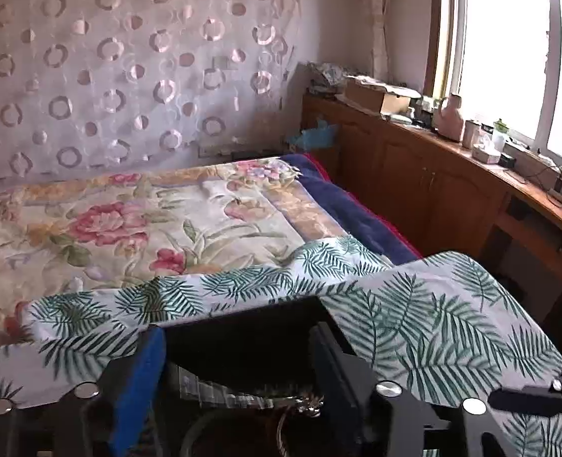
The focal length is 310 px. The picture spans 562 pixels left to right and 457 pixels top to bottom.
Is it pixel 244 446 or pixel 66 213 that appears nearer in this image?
pixel 244 446

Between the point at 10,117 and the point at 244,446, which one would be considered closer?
the point at 244,446

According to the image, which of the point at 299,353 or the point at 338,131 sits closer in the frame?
the point at 299,353

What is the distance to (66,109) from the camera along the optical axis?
53.96 inches

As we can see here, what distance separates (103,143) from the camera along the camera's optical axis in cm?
159.5

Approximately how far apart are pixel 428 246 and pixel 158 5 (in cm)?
195.0

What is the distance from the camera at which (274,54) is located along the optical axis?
71.00 inches

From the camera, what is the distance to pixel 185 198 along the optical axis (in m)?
1.046

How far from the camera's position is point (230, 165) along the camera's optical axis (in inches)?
51.26

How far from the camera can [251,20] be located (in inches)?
63.75

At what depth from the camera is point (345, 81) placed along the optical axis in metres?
1.758

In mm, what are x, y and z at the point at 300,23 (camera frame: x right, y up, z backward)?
(182, 1396, -1777)

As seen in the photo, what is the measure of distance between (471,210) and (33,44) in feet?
7.756

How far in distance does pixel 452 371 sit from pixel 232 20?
198.8cm

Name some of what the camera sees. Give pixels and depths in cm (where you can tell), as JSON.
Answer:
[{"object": "floral-quilted bed", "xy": [138, 232], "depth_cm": 83.2}, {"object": "brown bangle", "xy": [304, 443]}, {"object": "wooden counter", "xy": [465, 177], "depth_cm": 117.3}, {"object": "silver hair comb", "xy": [219, 387], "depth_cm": 19.2}]

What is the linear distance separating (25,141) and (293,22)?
6.075 ft

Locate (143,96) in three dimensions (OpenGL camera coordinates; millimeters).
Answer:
(-785, 802, -1585)

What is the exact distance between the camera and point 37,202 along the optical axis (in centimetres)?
87.2
